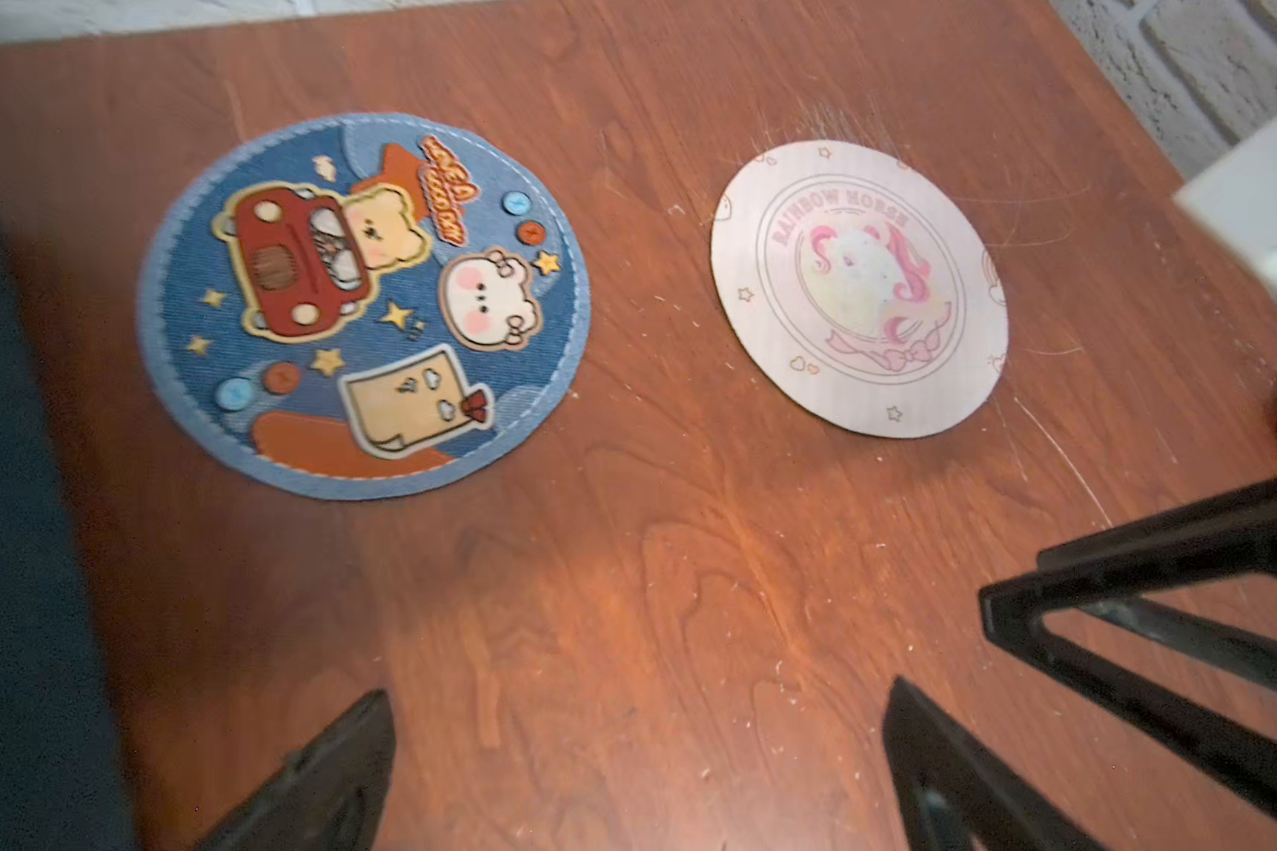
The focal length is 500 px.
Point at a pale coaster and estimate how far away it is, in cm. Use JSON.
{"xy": [854, 271], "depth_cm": 28.0}
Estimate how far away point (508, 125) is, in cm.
27.1
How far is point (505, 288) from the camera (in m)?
0.238
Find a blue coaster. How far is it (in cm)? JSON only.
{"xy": [365, 318], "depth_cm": 22.3}
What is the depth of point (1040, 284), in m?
0.304
